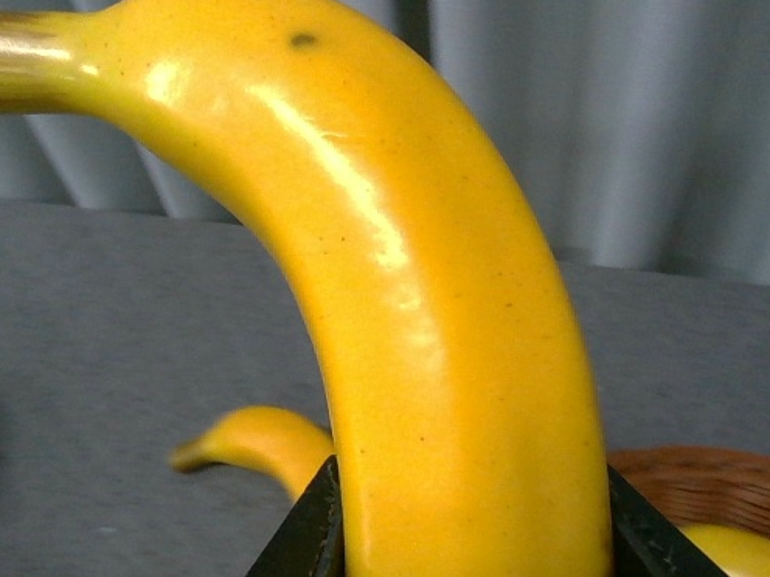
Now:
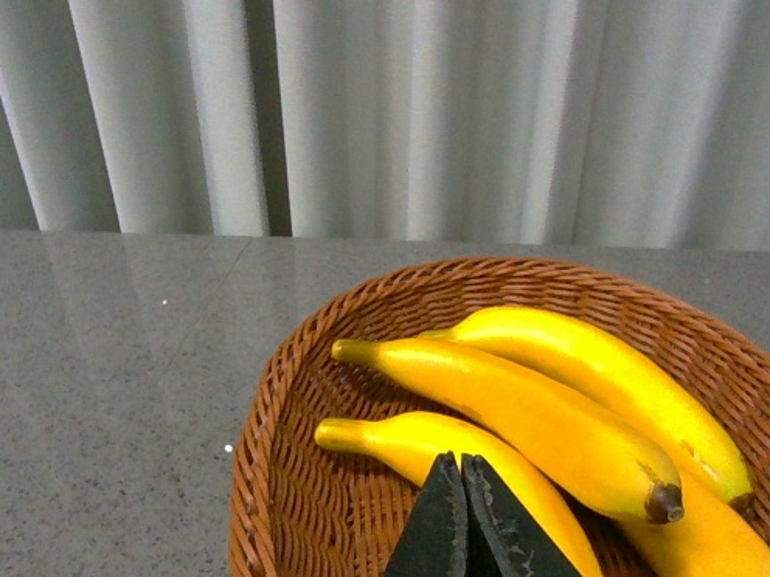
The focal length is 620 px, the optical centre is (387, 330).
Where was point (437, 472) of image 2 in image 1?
on the gripper
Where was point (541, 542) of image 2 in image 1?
on the gripper
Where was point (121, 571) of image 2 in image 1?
out of view
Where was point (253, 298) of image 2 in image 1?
hidden
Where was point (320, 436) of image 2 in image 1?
out of view
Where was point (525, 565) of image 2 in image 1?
on the gripper
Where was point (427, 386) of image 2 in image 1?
out of view
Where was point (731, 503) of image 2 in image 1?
out of view
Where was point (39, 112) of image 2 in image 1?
hidden
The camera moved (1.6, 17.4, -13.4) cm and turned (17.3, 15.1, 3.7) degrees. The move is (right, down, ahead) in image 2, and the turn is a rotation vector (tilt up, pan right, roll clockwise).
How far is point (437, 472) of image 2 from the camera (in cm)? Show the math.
Match in image 1: it moves with the camera, so can't triangulate
Depth ≈ 9.0 cm
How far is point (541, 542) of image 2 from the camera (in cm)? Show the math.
Match in image 1: it moves with the camera, so can't triangulate
Depth ≈ 7.5 cm
